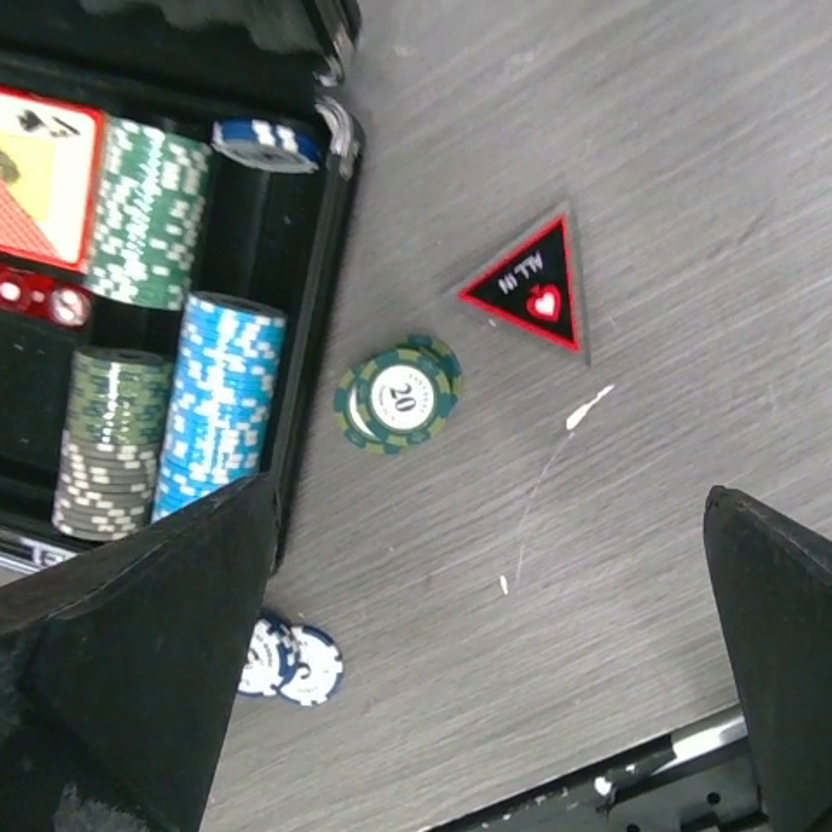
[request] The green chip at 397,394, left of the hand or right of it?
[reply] Left.
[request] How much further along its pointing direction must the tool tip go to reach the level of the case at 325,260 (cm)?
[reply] 15.6cm.
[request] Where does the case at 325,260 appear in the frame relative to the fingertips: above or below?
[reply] Above.
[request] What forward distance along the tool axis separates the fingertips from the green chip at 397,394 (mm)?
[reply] 122mm.
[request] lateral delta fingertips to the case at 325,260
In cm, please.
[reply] 6.7cm left.
